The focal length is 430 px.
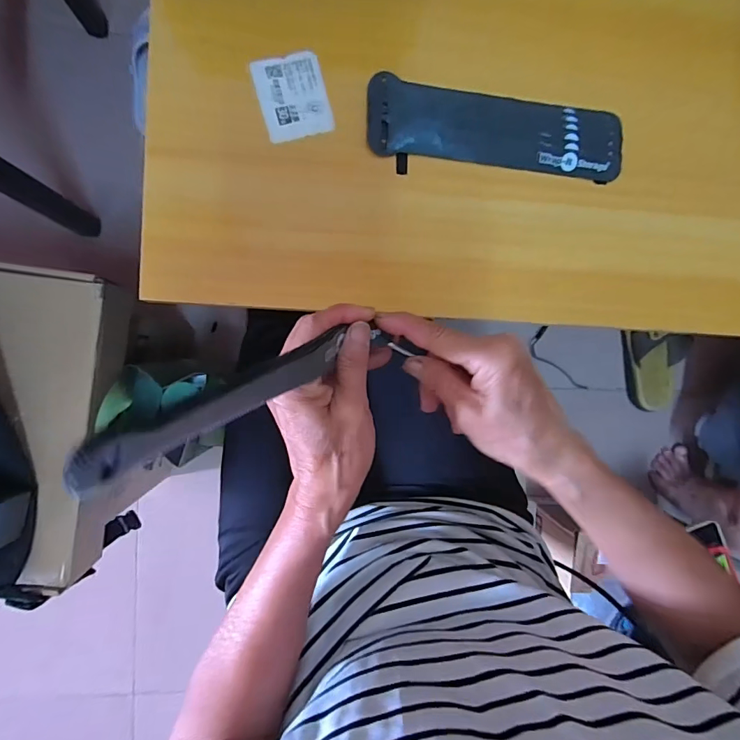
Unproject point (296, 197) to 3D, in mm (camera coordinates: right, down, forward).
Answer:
(-55, -129, 322)

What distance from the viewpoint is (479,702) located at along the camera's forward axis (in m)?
0.231

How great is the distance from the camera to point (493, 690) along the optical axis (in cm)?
23.6

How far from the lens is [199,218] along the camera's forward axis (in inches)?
12.12

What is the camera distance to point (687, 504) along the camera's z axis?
2.757 ft

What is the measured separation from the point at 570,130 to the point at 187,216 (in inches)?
11.65

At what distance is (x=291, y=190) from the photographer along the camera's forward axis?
32.0 centimetres

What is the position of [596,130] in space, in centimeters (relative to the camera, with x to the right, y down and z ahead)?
(17.6, -18.6, 33.5)

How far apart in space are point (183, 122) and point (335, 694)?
0.376 m

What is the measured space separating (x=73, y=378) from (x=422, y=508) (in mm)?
371

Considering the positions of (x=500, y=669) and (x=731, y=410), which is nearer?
(x=500, y=669)

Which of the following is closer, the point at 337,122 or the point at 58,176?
the point at 337,122

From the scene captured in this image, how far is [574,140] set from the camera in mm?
333

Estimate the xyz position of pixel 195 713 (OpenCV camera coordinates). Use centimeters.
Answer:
(-11.0, 21.7, 27.3)

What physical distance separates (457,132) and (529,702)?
370 mm

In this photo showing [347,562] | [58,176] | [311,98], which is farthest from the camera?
[58,176]

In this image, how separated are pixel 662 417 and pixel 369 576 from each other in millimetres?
819

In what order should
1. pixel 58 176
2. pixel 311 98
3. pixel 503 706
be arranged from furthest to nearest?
pixel 58 176 > pixel 311 98 > pixel 503 706

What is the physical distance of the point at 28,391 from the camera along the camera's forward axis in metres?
0.430

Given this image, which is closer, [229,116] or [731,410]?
[229,116]

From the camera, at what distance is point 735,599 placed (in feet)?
0.906

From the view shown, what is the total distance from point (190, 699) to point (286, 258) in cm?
30.6

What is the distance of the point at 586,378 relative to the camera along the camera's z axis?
87.7 cm
